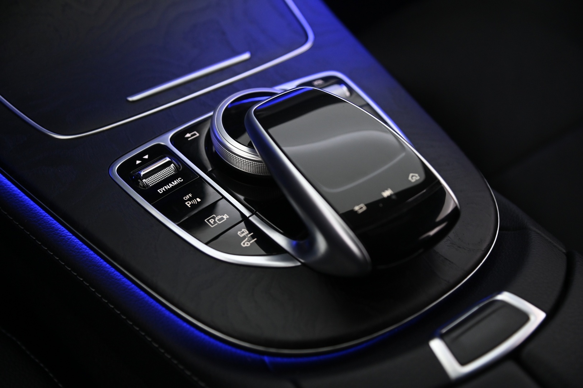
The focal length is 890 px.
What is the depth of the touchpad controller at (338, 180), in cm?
41.9
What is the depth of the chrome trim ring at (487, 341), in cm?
37.6
